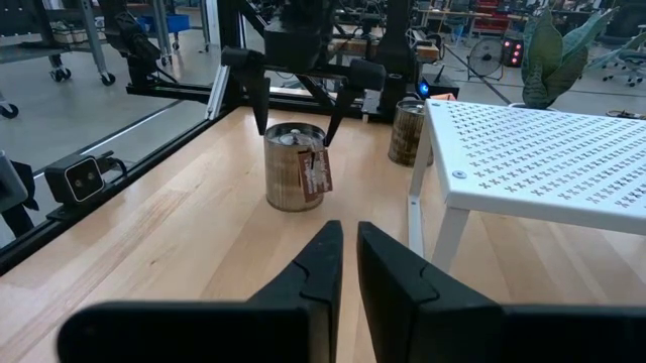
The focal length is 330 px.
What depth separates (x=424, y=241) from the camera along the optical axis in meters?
0.374

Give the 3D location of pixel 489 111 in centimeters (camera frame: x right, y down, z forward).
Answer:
(18.2, -7.5, 35.6)

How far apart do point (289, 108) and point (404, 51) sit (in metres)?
0.271

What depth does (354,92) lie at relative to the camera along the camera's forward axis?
36.3 cm

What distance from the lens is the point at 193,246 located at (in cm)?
34.8

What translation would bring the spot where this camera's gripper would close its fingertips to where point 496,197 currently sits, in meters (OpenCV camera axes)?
(0.098, -0.008, 0.095)

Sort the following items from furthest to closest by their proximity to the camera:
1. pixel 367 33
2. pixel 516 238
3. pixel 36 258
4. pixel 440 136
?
pixel 367 33 > pixel 516 238 > pixel 36 258 > pixel 440 136

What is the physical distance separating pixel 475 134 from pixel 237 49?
0.268m

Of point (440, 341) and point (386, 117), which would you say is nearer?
point (440, 341)

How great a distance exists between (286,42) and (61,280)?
11.97 inches

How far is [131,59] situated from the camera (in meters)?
0.764

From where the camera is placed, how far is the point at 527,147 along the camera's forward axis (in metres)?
0.275

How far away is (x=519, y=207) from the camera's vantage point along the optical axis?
0.664ft

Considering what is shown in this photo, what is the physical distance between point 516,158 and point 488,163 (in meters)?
0.029

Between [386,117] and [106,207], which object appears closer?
[106,207]

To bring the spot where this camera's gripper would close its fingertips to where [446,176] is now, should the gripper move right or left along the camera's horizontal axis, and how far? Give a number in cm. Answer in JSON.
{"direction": "right", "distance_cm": 7.5}

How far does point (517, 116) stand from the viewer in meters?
0.346

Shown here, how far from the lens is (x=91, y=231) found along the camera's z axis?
36.1 cm

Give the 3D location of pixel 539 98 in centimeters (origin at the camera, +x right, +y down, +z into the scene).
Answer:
(36.3, -13.7, 54.3)

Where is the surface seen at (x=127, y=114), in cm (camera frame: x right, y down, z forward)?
(-166.6, -56.5, 279.9)

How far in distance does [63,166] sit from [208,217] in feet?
0.548

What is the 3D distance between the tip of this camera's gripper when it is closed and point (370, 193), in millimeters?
355

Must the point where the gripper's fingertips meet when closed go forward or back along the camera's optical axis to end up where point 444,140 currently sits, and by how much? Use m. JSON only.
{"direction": "forward", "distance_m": 0.169}

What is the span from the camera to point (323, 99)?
0.725 metres

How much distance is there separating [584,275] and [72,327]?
43.1 centimetres

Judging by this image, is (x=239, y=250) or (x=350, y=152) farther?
(x=350, y=152)

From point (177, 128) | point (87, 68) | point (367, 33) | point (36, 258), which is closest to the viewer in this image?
point (36, 258)
